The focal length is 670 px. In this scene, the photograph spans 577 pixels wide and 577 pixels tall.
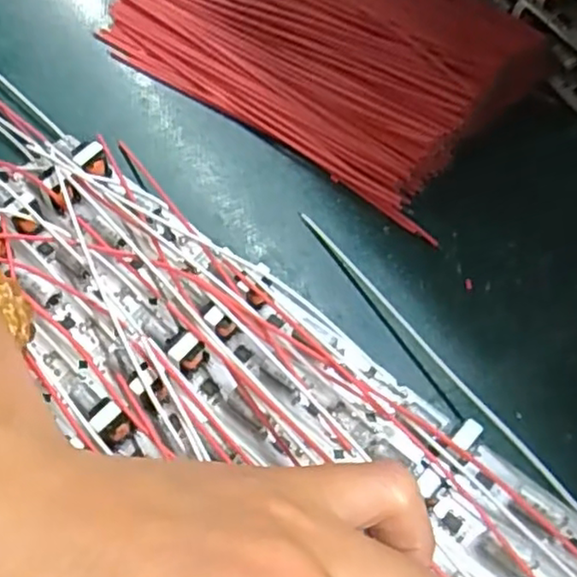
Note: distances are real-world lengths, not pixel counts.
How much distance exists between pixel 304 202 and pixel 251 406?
0.08 m

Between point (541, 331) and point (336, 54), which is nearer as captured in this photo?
point (541, 331)

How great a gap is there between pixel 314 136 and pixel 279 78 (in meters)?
0.03

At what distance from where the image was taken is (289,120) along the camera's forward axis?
0.818 ft

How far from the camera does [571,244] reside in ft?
0.77

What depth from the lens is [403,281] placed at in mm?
221

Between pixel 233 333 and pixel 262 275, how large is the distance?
0.02m

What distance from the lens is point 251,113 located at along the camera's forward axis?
253 millimetres

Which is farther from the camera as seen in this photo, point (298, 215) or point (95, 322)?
point (298, 215)

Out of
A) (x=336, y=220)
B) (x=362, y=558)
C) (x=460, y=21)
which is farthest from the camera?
(x=460, y=21)

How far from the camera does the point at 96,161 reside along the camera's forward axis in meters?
0.22

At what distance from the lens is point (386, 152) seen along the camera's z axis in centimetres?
23.6

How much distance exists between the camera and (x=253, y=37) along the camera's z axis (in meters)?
0.26

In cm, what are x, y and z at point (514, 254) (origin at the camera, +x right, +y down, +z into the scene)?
(7.3, -1.1, 22.8)

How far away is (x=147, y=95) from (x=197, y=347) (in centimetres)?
12.2

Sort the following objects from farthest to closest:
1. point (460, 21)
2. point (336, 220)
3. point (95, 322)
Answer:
point (460, 21)
point (336, 220)
point (95, 322)

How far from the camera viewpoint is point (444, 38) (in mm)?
252

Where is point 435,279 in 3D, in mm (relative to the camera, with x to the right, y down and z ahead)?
(47, -3, 222)

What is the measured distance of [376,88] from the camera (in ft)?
0.80

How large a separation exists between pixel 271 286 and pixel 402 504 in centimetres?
8.0

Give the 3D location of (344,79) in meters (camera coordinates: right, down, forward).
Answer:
(0.019, -0.074, 0.249)

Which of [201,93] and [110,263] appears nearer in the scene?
[110,263]

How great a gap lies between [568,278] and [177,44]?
168mm
